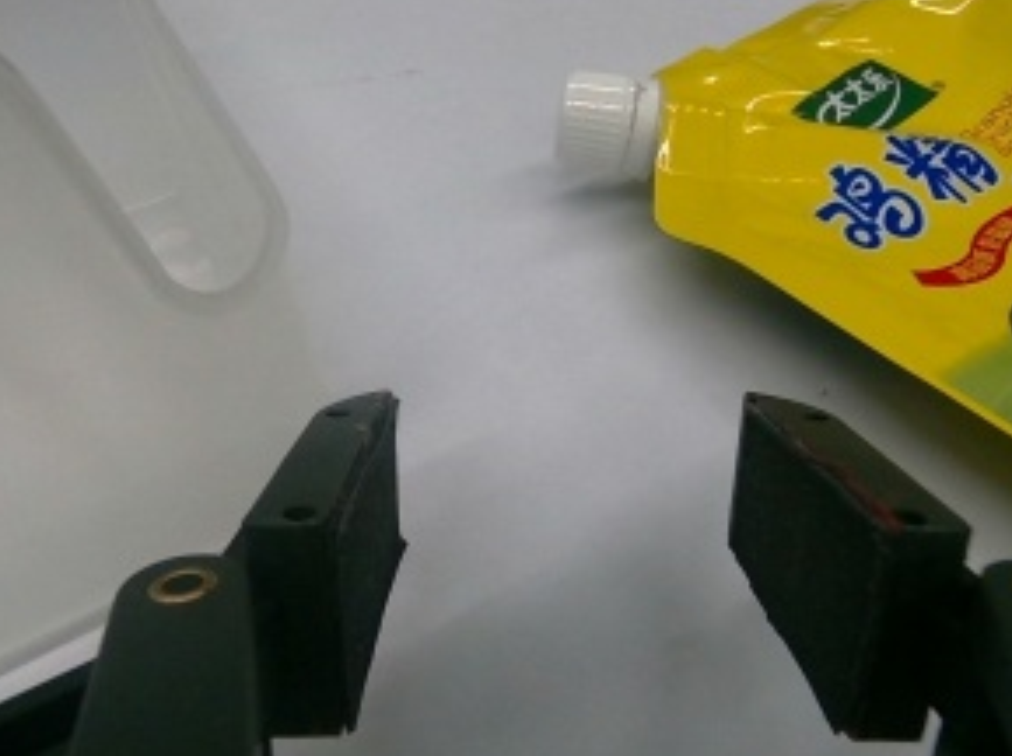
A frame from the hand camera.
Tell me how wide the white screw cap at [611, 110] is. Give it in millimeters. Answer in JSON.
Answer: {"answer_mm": 21}
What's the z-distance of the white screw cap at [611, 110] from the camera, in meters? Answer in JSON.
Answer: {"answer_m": 0.160}
